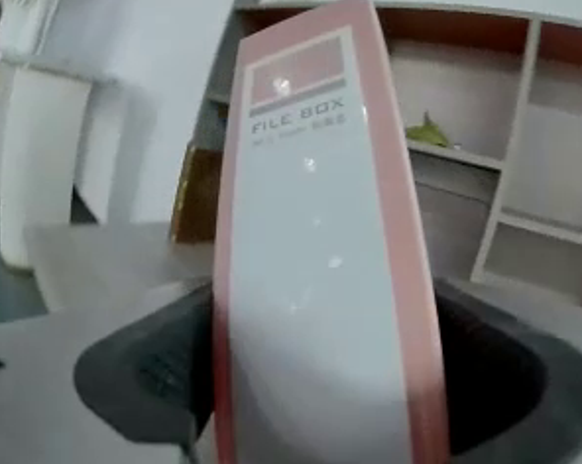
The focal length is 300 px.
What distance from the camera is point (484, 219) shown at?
17.69 inches

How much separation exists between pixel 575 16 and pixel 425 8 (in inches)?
11.85

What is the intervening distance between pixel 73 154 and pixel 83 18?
180.4 centimetres

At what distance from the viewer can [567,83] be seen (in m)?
0.319

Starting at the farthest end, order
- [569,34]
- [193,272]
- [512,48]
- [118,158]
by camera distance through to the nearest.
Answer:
[118,158], [193,272], [512,48], [569,34]

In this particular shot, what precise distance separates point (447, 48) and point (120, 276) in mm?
725

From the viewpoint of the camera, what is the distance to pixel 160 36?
3.330 feet

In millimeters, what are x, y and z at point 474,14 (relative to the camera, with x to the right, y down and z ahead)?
(262, -296, 293)

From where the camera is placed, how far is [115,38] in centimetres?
131.9

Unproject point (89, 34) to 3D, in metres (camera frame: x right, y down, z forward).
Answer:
(-1.522, -1.280, 1.636)

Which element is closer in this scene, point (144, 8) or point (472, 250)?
point (472, 250)

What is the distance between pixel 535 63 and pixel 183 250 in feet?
2.607

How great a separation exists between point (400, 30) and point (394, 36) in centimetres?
3.4

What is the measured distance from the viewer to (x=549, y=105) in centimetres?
34.7

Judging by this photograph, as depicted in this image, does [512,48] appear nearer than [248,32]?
Yes

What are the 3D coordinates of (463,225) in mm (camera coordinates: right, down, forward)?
(297, 1, 474)

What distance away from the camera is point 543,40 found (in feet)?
0.912

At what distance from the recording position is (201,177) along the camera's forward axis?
25.94 inches

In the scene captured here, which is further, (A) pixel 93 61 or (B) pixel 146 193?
(A) pixel 93 61

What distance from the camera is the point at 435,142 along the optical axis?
1.332 feet

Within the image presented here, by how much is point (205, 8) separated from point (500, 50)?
952 millimetres

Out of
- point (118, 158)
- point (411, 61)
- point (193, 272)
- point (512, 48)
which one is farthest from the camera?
point (118, 158)

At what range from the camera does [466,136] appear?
17.38 inches
